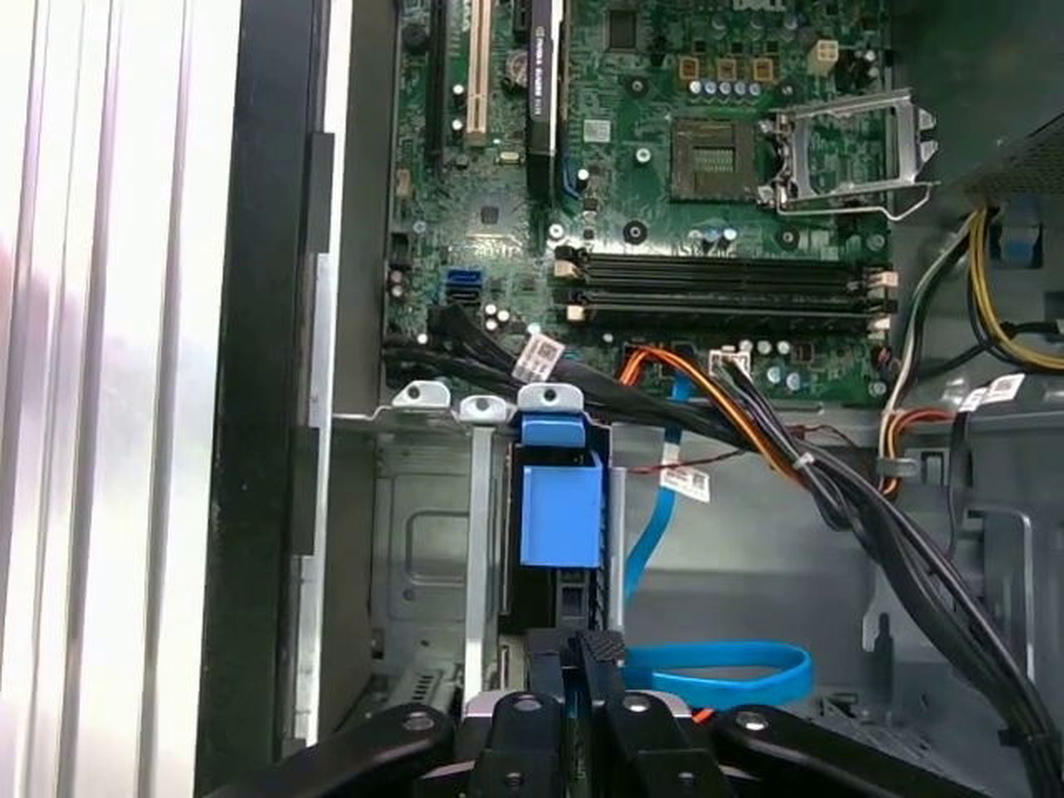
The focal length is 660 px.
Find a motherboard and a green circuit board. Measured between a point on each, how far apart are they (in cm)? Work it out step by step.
Motherboard: pixel (589, 157), depth ≈ 32.5 cm
Green circuit board: pixel (463, 208), depth ≈ 32.3 cm
Offset across the image ≈ 6.8 cm
Depth offset = 32.5 − 32.3 = 0.2 cm
Distance = √(offset across the image² + depth offset²) = √(6.8² + 0.2²) = 6.8 cm
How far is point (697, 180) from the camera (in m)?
0.323
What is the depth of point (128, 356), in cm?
33.8
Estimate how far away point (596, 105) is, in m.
0.328
